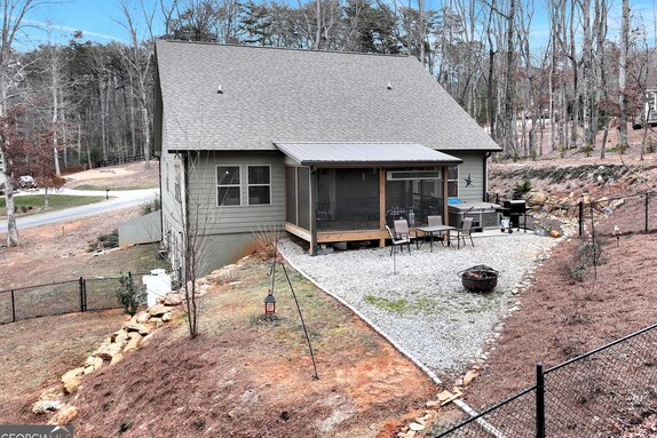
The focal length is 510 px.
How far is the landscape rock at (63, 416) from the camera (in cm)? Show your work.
Edge pixels: (53, 424), (76, 407)
Real size ≈ 39.4 cm
Apparent size = √((76 − 53)² + (424 − 407)²) = 29 px
Distance from the camera = focal length × real size / apparent size = 510 × 39.4 / 29 = 692.9 cm
